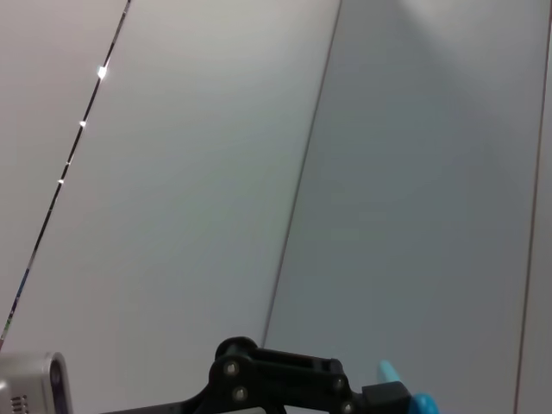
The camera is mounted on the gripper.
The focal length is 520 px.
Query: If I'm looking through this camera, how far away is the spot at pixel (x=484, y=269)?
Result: 21.9 inches.
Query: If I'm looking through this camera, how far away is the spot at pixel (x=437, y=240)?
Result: 24.2 inches.
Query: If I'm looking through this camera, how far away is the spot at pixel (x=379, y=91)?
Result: 31.5 inches.
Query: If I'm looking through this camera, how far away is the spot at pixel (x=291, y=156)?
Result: 34.2 inches.
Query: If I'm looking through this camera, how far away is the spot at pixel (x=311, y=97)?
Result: 35.6 inches.
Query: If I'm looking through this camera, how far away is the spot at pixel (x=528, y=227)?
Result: 21.1 inches.
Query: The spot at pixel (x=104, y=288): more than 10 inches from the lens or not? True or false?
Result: True.
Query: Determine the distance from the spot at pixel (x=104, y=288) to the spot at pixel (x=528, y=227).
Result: 20.3 inches.
